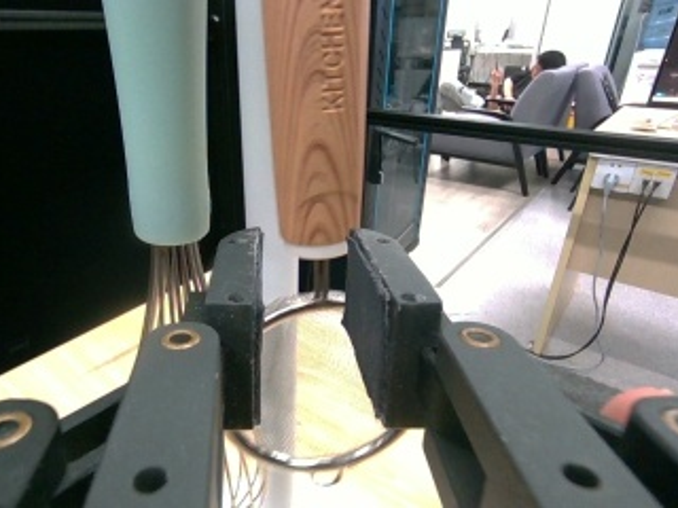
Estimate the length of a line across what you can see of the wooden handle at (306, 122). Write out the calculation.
True size ≈ 2.3 cm
Opposite edges: (272, 122), (365, 122)
Size in the image = 365 - 272 = 93 px
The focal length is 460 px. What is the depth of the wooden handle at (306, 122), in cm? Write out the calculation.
Depth = focal length × true size / size in the image = 460 × 2.3 / 93 = 11.4 cm
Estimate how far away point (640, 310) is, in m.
1.784
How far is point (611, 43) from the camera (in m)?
3.670
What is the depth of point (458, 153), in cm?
287.5
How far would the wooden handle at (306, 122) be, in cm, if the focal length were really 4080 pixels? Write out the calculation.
Depth = focal length × true size / size in the image = 4080 × 2.3 / 93 = 100.9 cm
